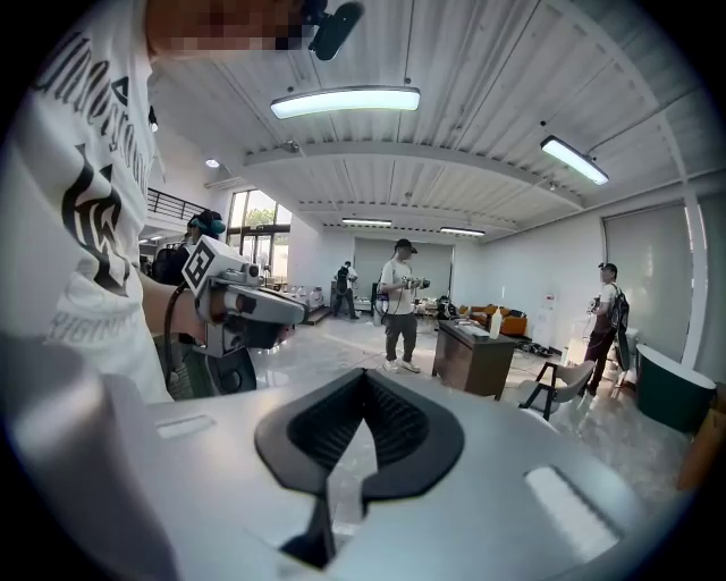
Say which is nearer to the lens: pixel (x=383, y=258) or pixel (x=386, y=185).
Pixel (x=386, y=185)

Compute the depth of pixel (x=237, y=194) in camera coordinates.
21.7 feet

Farther one, pixel (x=322, y=291) or pixel (x=424, y=191)?
Pixel (x=322, y=291)

Give me the depth of pixel (x=296, y=370).
6.5 feet

